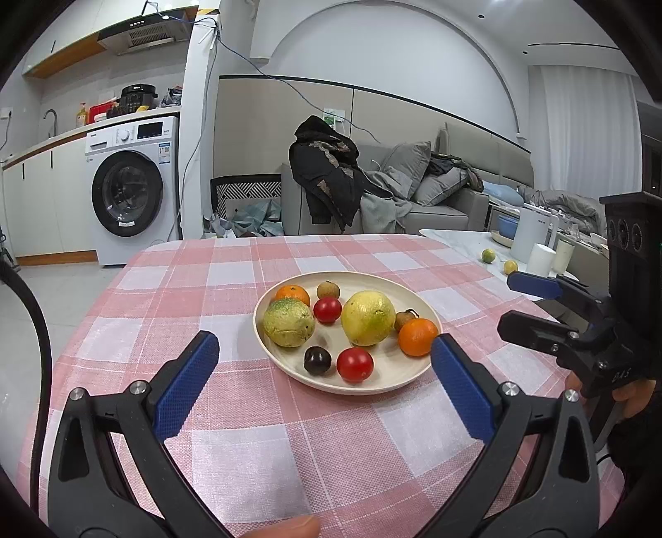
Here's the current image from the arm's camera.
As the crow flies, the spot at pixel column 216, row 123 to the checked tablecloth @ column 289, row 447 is 198.1 centimeters.
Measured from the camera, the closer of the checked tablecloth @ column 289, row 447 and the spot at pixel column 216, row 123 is the checked tablecloth @ column 289, row 447.
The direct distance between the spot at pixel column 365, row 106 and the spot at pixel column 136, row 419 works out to 221.5 centimeters.
